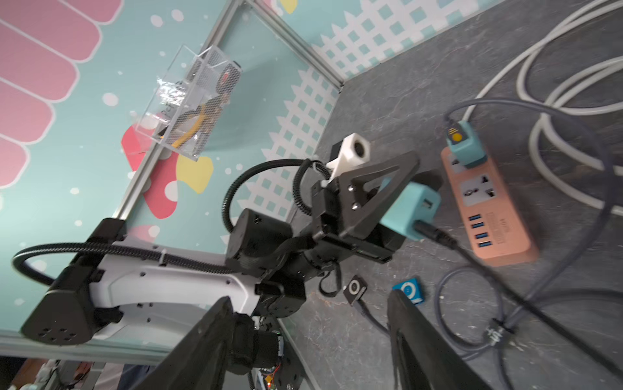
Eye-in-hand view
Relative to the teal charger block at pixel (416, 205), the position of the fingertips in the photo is lower.
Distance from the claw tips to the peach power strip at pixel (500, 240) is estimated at 250 mm.
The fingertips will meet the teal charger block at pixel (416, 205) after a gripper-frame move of 84 mm to the right, 2 mm up and 84 mm forward.
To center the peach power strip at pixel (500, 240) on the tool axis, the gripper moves 207 mm to the right and 62 mm down.
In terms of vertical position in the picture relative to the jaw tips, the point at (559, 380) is further down.
